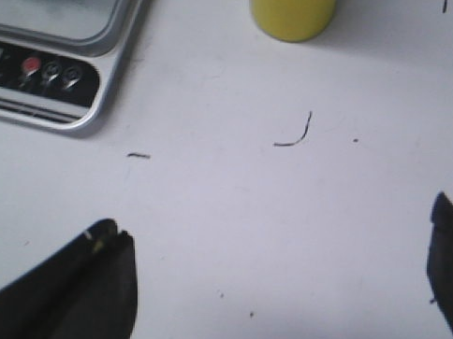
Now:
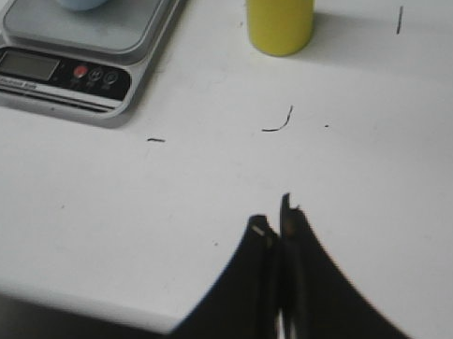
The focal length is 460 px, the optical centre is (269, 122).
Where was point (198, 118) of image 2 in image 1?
[191, 127]
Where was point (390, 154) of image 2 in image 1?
[434, 179]
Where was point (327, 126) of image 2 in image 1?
[356, 141]
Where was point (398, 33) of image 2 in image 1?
[444, 11]
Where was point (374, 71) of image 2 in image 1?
[414, 63]
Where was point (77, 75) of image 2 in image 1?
[27, 70]
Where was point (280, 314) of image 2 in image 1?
on the gripper
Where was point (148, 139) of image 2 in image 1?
[128, 154]
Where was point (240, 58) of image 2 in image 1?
[241, 42]
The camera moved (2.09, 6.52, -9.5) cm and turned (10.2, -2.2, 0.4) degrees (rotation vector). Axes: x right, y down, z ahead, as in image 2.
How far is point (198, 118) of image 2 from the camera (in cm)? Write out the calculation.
In image 1: (191, 127)
Lens distortion: small
Without the rotation = (191, 127) rotated by (-10.2, 2.2, -0.4) degrees = (208, 210)
Shift in y = 210 - 118 = 92 px
Pixels from centre = 210 - 122 = 88 px
Depth = (focal length · move down - pixels from centre · move ahead) / shift = (460 · 6.52 - 88 · (-9.5)) / 92 = (2999.2 - (-836)) / 92 = 3835.2 / 92 = 41.7 cm
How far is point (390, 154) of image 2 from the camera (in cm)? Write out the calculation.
In image 1: (434, 179)
Lens distortion: small
Without the rotation = (434, 179) rotated by (-10.2, 2.2, -0.4) degrees = (462, 265)
Shift in y = 265 - 154 = 111 px
Pixels from centre = 265 - 122 = 143 px
Depth = (focal length · move down - pixels from centre · move ahead) / shift = (460 · 6.52 - 143 · (-9.5)) / 111 = (2999.2 - (-1358.5)) / 111 = 4357.7 / 111 = 39.3 cm
